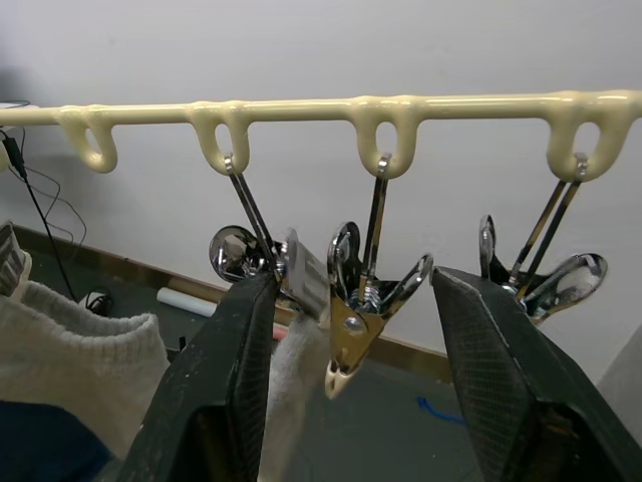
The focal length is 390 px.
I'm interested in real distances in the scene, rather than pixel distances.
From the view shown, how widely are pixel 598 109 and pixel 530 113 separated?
2.8 centimetres

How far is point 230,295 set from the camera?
0.282ft

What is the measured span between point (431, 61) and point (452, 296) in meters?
0.619

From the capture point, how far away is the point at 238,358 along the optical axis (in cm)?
6.6

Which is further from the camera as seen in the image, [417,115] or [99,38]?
[99,38]

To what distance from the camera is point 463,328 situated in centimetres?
8.5

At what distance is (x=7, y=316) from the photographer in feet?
0.586

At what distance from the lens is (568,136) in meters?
0.108

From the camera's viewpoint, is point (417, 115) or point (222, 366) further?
point (417, 115)

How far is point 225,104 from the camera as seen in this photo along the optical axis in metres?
0.122

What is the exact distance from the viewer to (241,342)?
69 millimetres

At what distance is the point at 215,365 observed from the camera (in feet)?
0.212

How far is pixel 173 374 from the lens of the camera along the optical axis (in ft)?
0.220

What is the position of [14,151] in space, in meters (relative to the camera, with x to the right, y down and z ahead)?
(-0.684, -0.198, 0.855)

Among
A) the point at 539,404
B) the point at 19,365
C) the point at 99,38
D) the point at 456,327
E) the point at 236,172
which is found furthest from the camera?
the point at 99,38

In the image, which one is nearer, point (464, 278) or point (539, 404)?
point (539, 404)

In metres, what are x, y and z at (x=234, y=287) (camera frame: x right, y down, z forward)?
(-0.021, 0.011, 0.092)

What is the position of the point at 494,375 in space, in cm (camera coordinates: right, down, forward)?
(3.1, 2.4, 7.0)

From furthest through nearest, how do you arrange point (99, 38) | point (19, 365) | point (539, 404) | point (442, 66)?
point (99, 38) > point (442, 66) > point (19, 365) > point (539, 404)

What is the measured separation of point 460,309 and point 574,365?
0.026m

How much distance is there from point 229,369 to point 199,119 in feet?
0.294

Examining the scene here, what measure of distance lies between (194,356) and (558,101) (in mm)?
104
